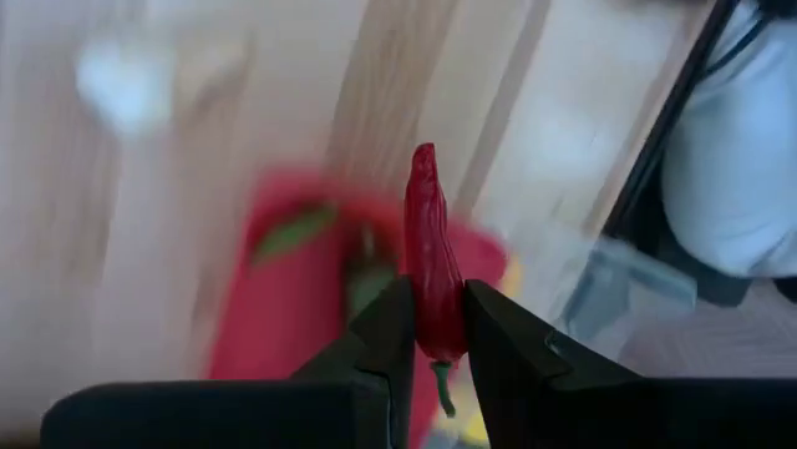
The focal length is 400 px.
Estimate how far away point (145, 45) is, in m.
0.171
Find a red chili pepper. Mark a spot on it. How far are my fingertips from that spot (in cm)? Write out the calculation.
Where the fingertips would meet: pixel (439, 299), depth ≈ 11.0 cm
Red chili pepper: pixel (436, 280), depth ≈ 9.9 cm
Ahead = object depth - fingertip depth = 9.9 - 11.0 = -1.1 cm
Right of the fingertips ≈ -0.2 cm
Down from the fingertips ≈ -0.6 cm
Total distance = √(ahead² + right² + down²) = √((-1.1)² + (-0.2)² + (-0.6)²) = 1.3 cm
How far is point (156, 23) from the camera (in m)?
0.169
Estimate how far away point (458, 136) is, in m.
0.242
